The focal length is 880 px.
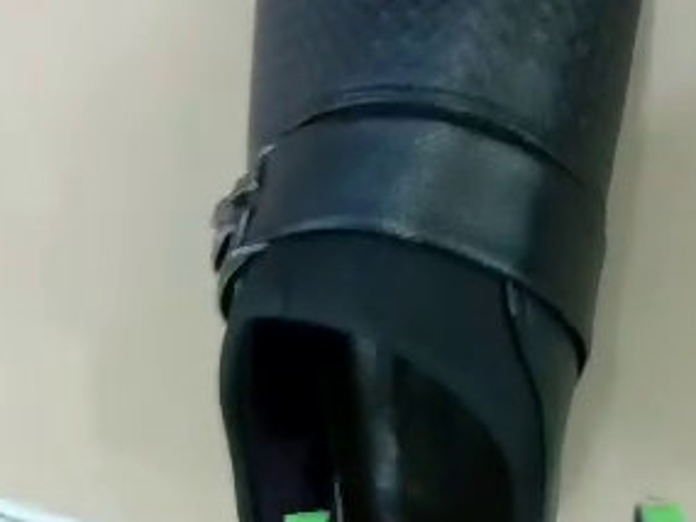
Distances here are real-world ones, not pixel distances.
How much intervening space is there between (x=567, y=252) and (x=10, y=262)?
0.693ft

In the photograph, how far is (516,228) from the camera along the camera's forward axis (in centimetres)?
14.5

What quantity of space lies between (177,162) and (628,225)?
130mm

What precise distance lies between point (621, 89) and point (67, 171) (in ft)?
0.587

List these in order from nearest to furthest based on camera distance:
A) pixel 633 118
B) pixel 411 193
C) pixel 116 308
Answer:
1. pixel 411 193
2. pixel 633 118
3. pixel 116 308

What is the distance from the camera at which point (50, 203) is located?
0.280 m

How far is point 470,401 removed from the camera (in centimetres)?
14.1

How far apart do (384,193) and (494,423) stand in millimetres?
42

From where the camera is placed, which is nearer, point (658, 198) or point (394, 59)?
point (394, 59)

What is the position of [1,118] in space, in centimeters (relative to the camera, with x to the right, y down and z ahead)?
(-11.5, -4.7, 27.7)

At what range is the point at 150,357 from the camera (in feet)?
0.937

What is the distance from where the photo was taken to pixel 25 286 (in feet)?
0.970

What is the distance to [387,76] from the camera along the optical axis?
0.499ft

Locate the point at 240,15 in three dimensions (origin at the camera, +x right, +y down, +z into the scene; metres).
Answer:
(-0.030, -0.067, 0.236)

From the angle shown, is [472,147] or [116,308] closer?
[472,147]

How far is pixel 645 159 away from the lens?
211 millimetres

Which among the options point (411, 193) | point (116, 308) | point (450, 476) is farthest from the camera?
point (116, 308)

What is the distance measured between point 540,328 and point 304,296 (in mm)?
41

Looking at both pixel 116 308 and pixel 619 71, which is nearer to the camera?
pixel 619 71

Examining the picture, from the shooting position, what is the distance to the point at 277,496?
17.1 centimetres

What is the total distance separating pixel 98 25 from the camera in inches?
9.95

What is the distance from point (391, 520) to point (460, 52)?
9.3cm

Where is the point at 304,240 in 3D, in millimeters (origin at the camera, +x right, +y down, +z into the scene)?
(-7, -3, 147)
